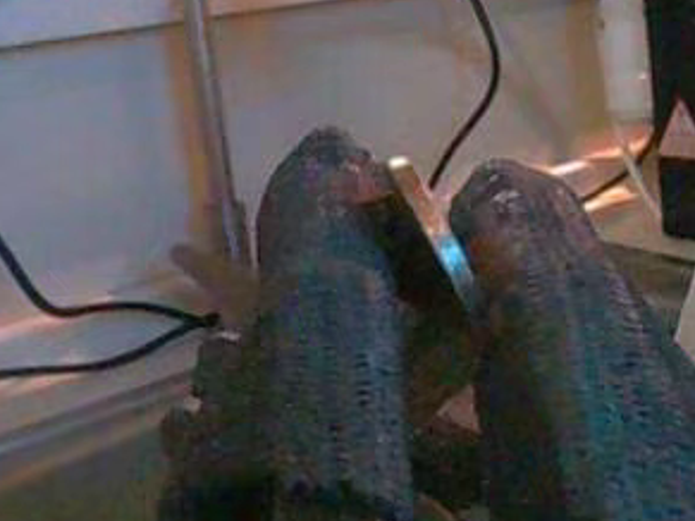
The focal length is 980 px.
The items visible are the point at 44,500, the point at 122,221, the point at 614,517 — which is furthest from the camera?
the point at 122,221

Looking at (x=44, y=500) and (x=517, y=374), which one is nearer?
(x=517, y=374)

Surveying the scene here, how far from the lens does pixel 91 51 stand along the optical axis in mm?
563

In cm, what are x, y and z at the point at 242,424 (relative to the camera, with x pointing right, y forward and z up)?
(-0.7, 6.9, -1.1)

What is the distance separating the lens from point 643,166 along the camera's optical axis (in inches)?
26.95

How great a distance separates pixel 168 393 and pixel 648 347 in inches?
19.37

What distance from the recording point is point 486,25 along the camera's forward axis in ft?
2.194

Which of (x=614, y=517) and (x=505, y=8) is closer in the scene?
(x=614, y=517)

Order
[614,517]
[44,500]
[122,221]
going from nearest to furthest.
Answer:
[614,517]
[44,500]
[122,221]

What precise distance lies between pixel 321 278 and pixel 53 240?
0.526 meters

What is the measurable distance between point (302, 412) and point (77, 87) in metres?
0.534

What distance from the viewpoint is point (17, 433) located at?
0.512 m

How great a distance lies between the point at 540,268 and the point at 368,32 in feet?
2.041

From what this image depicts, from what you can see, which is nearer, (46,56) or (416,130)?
(46,56)

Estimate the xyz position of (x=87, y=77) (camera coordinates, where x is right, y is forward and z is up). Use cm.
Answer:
(-15.6, 56.4, 10.8)

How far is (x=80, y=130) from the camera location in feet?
1.863

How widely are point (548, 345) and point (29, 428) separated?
48.8 centimetres

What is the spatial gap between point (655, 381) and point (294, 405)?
0.98 inches

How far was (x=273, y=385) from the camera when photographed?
0.068 meters

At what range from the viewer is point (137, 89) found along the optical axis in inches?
22.91

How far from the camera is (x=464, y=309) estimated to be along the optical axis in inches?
3.25

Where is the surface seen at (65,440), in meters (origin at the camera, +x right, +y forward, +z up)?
(-0.148, 0.512, -0.094)

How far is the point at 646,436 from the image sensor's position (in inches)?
2.52
